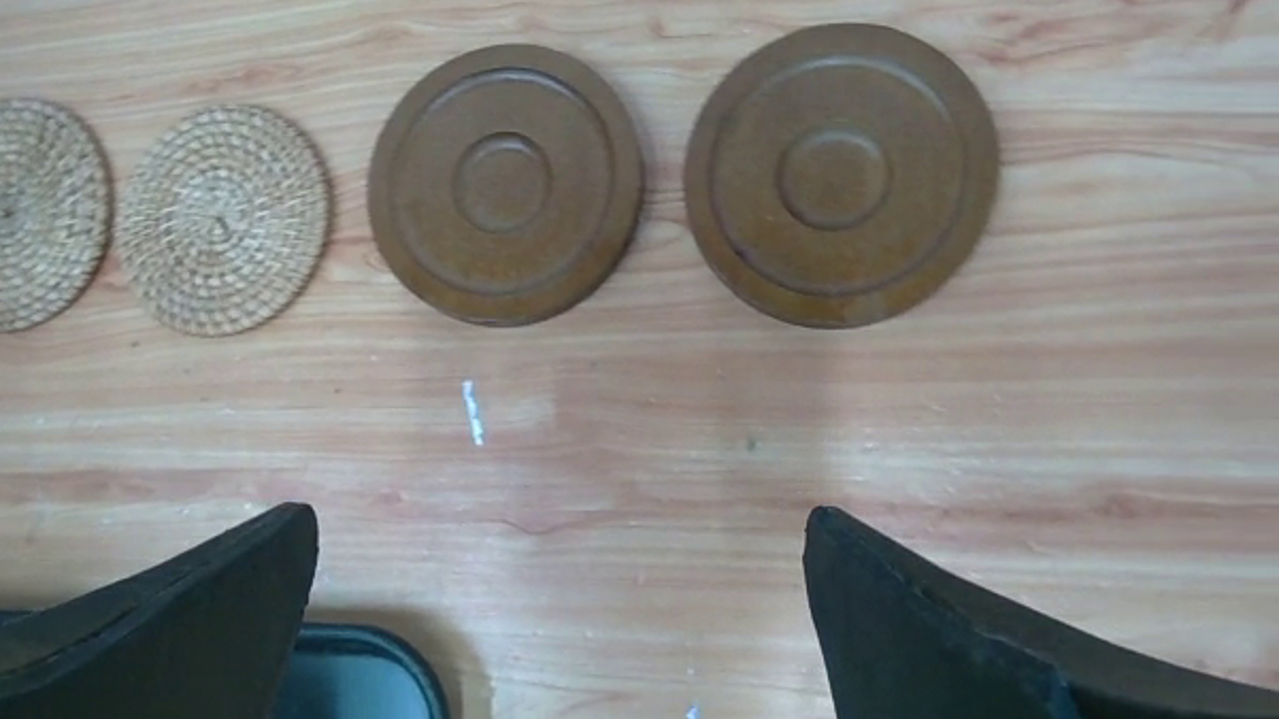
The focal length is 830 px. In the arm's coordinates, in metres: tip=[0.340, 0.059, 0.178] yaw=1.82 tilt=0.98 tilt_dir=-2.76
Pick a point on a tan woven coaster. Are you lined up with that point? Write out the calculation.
Tan woven coaster: pixel (13, 186)
Going straight down, the gripper lands at: (657, 517)
Offset right in the image ≈ -0.289 m
Offset up in the image ≈ 0.146 m
Image right, in the arm's axes = (cos(yaw), sin(yaw)) = (cos(1.82), sin(1.82)) = (-0.247, 0.969)
Image up, in the arm's axes = (-sin(yaw), cos(yaw)) = (-0.969, -0.247)
Move = offset right × image right + offset up × image up = -0.289 × (-0.247, 0.969) + 0.146 × (-0.969, -0.247) = (-0.070, -0.316) m
New position = tip + move = (0.340, 0.059) + (-0.070, -0.316) = (0.270, -0.257) m
Distance to move = √((-0.070)² + (-0.316)²) = 0.324 m
Lined up (within 0.02 m)? 0.324 ≥ 0.02, so no
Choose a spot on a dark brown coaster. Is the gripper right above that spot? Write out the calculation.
Dark brown coaster: pixel (841, 171)
Going straight down, the gripper lands at: (657, 517)
Offset right in the image ≈ 0.067 m
Offset up in the image ≈ 0.123 m
Image right, in the arm's axes = (cos(yaw), sin(yaw)) = (cos(1.82), sin(1.82)) = (-0.247, 0.969)
Image up, in the arm's axes = (-sin(yaw), cos(yaw)) = (-0.969, -0.247)
Move = offset right × image right + offset up × image up = 0.067 × (-0.247, 0.969) + 0.123 × (-0.969, -0.247) = (-0.136, 0.035) m
New position = tip + move = (0.340, 0.059) + (-0.136, 0.035) = (0.204, 0.094) m
Distance to move = √((-0.136)² + 0.035²) = 0.140 m
Lined up (within 0.02 m)? 0.140 ≥ 0.02, so no
